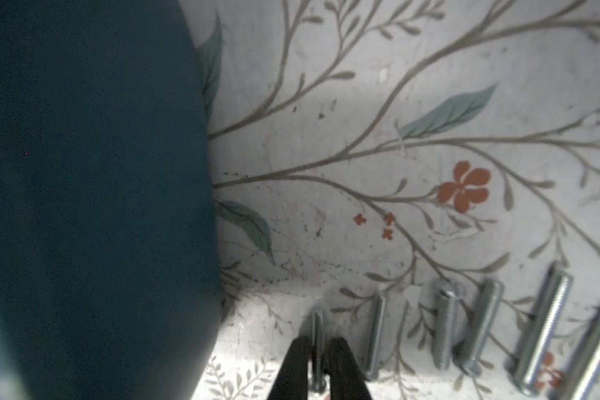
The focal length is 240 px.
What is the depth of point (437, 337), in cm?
9.1
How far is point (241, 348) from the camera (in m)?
0.099
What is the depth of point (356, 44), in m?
0.073
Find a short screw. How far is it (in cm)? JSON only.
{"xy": [381, 298], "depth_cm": 8.9}
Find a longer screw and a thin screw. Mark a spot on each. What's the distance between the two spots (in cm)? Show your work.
Longer screw: pixel (318, 384), depth ≈ 9.8 cm
Thin screw: pixel (467, 360), depth ≈ 8.9 cm
Difference in the image plane ≈ 5.7 cm
Depth difference = 9.8 - 8.9 = 0.9 cm
Distance = sqrt(difference in the image plane^2 + depth difference^2) = sqrt(5.7^2 + 0.9^2) = 5.8 cm
